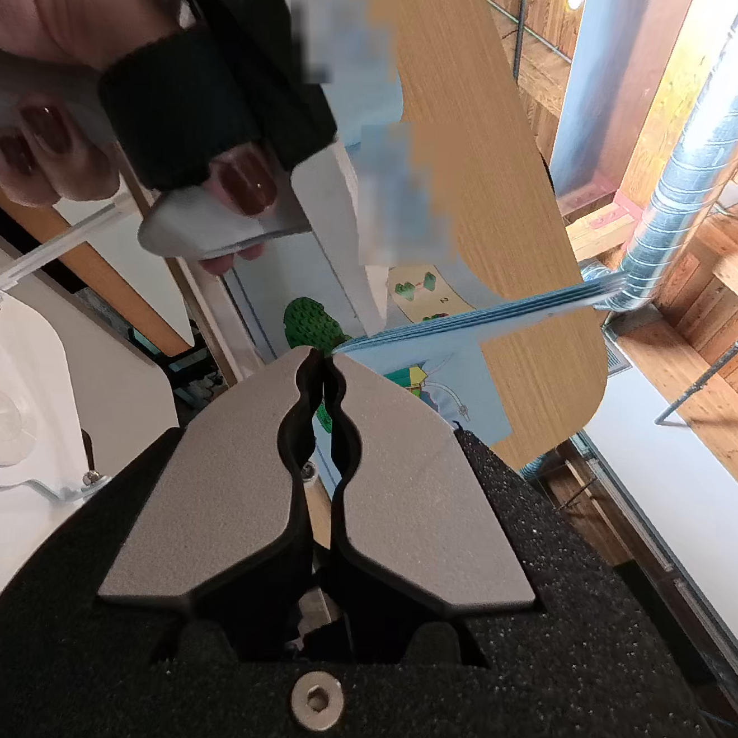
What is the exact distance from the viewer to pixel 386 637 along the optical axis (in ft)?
0.230

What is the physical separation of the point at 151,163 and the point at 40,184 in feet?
0.176

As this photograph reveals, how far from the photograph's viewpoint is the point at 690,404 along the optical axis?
11.902 feet

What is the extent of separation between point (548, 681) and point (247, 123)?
0.383 ft

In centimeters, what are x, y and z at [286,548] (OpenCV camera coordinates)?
(-1.3, 2.8, 6.8)

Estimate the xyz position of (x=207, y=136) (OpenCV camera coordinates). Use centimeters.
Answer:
(-3.7, -5.2, 10.0)

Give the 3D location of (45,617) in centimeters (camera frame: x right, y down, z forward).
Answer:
(-4.3, 3.3, 5.4)

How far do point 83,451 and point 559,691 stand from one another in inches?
13.71

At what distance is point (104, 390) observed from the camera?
0.385 m

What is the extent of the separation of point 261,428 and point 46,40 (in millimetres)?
102

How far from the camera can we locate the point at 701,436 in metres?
3.524

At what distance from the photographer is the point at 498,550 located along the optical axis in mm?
71

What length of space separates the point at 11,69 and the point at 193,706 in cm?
14.9

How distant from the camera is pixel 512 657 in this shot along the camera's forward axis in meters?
0.058

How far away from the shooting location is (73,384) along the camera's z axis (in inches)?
13.50

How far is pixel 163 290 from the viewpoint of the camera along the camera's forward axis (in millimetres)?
530

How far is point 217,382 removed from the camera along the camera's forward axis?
213.2 centimetres
